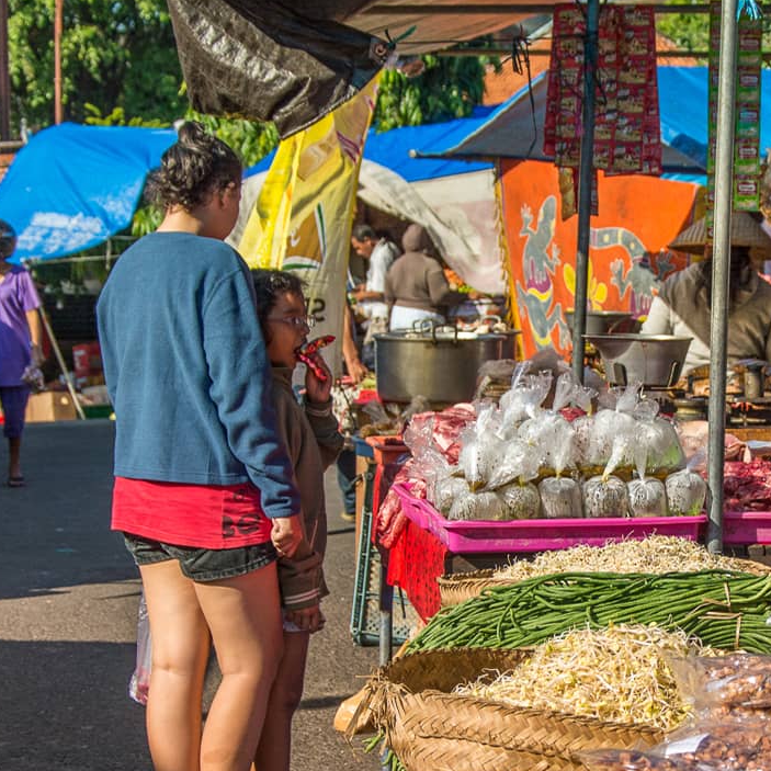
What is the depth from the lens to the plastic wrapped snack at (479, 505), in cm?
478.9
